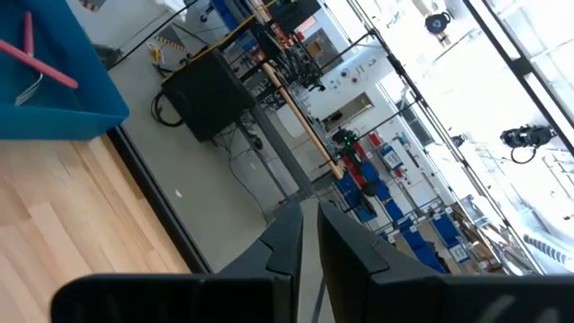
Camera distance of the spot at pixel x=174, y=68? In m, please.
Close to 2.892 meters.
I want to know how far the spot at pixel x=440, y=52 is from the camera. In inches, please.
Somewhere near 147.5 inches.
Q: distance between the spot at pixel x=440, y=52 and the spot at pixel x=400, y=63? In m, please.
Around 0.538 meters.
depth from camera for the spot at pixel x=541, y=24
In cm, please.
Maybe 264.3 centimeters.
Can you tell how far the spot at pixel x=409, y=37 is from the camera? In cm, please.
The spot at pixel x=409, y=37 sits about 380.8 centimeters away.
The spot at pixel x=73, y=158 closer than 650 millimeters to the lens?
Yes
